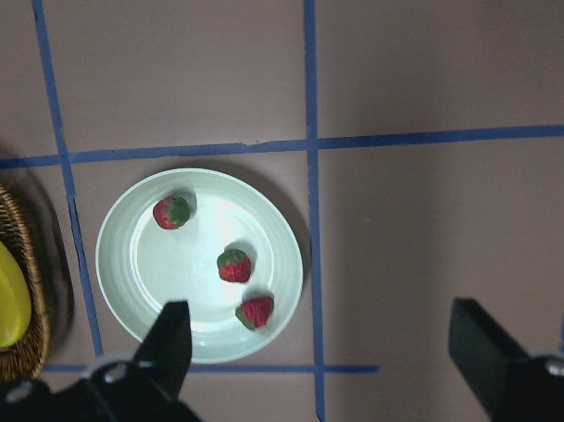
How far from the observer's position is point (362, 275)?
0.41m

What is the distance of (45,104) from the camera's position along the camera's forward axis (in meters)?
0.40

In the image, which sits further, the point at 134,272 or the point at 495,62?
the point at 134,272

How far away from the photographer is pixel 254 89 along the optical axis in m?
0.38

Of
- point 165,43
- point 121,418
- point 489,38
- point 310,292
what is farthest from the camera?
point 310,292

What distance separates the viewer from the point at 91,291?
45.1cm

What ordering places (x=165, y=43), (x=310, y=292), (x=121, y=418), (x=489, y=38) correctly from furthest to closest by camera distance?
(x=310, y=292), (x=165, y=43), (x=489, y=38), (x=121, y=418)

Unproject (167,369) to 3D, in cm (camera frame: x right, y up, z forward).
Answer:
(-3.1, -4.3, 11.7)

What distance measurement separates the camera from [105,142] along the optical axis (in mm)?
406

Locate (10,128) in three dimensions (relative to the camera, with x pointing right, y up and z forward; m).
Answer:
(-0.257, 0.078, 0.412)

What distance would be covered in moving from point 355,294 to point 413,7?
259mm

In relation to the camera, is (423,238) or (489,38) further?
(423,238)

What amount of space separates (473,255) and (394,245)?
0.240 feet

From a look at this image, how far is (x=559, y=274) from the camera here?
394mm

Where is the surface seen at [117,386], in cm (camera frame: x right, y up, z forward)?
(-3.6, -3.9, 9.6)

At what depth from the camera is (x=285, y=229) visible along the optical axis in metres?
0.39

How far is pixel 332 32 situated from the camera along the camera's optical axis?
1.173 feet

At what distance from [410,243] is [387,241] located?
2.1 cm

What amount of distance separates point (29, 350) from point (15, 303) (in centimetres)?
7.0

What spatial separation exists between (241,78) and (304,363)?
28.8cm

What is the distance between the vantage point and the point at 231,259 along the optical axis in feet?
1.30

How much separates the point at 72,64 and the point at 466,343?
39.4cm

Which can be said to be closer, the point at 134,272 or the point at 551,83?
the point at 551,83
